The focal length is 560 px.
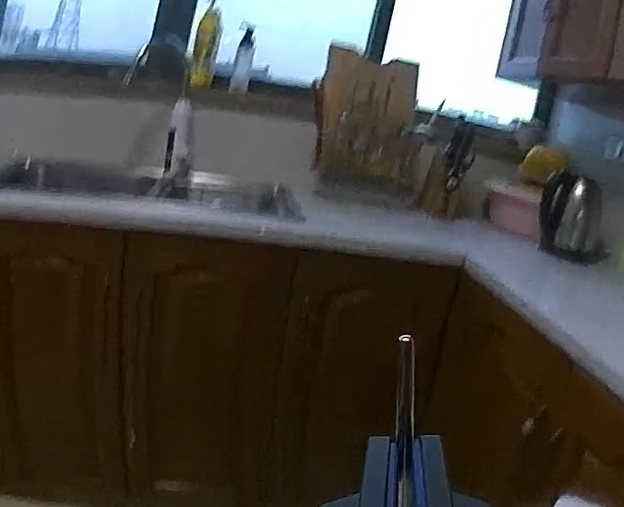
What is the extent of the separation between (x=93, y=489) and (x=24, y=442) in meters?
0.181

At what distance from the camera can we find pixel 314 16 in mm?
1508

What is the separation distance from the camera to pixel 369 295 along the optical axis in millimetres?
1001

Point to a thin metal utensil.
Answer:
(404, 388)

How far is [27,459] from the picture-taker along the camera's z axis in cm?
104.7

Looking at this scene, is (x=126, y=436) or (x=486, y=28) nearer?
(x=126, y=436)

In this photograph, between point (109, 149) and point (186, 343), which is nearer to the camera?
point (186, 343)

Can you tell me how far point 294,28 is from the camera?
151.4 centimetres

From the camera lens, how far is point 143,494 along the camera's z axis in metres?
1.075

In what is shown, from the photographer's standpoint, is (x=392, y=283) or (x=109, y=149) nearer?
(x=392, y=283)

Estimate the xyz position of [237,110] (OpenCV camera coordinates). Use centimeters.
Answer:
(-20.7, -38.8, 149.7)

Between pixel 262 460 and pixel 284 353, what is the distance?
236 millimetres

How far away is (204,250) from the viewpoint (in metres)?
0.972

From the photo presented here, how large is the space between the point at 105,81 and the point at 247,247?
34.05 inches

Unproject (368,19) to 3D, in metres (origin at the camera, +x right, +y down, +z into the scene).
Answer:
(0.143, -0.678, 1.528)

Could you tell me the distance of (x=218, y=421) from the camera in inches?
40.90

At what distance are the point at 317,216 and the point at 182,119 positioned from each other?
548 mm

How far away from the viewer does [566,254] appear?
4.186ft
